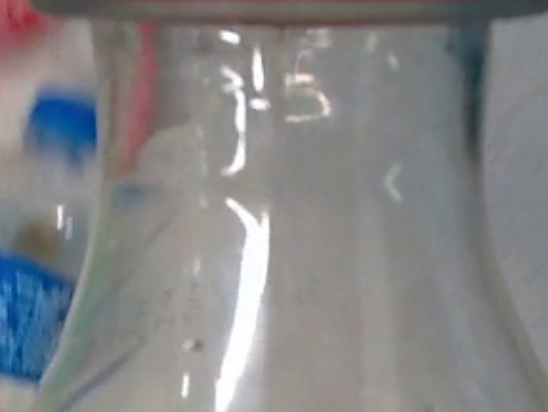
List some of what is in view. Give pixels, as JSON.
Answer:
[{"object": "red-capped clear bottle", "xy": [287, 281]}]

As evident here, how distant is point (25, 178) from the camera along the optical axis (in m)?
0.34

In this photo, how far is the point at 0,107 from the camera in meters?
0.34

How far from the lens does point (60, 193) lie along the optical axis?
0.34 m

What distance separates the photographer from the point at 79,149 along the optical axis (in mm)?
307

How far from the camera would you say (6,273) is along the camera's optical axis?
0.882 feet

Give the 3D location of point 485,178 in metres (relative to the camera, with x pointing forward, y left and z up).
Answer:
(0.388, -0.110, 0.014)

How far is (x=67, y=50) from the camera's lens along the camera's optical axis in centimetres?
35.1

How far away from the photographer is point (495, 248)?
382mm

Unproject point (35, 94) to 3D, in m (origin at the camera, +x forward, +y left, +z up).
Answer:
(0.344, 0.107, 0.050)

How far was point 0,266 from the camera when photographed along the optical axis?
0.27 m
